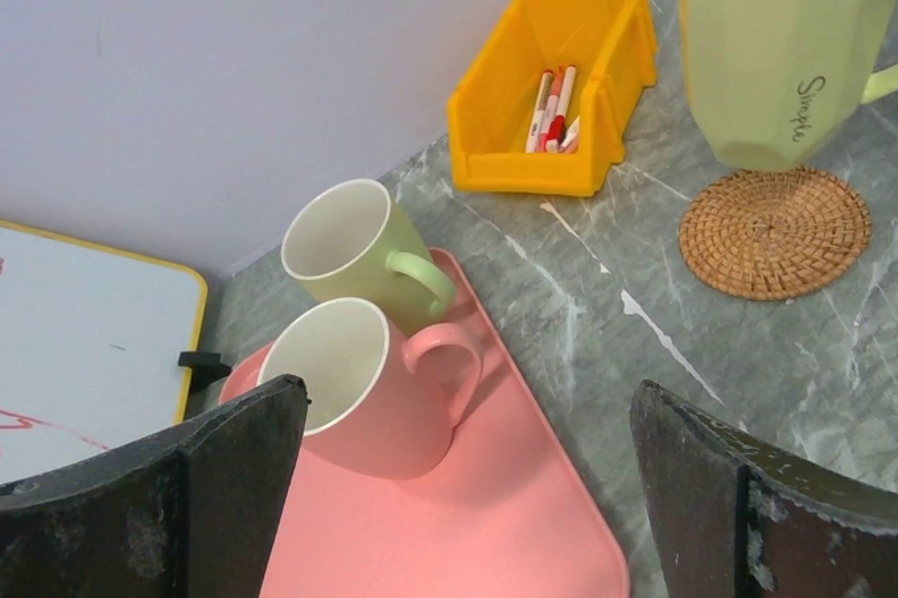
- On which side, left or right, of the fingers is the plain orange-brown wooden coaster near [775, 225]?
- right
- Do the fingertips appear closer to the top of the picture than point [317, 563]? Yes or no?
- yes
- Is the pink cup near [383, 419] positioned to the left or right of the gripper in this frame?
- left
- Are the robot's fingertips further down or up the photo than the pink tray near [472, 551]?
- up
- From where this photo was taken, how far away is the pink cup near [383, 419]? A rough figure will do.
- ~29 centimeters
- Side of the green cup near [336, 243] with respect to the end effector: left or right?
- left
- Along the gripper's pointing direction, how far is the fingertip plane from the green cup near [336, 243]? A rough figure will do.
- ~21 centimeters
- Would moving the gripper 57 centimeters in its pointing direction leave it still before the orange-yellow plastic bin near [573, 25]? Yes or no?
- no
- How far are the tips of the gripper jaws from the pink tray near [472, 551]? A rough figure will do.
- ~20 centimeters
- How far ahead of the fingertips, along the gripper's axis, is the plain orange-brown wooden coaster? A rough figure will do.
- ~19 centimeters
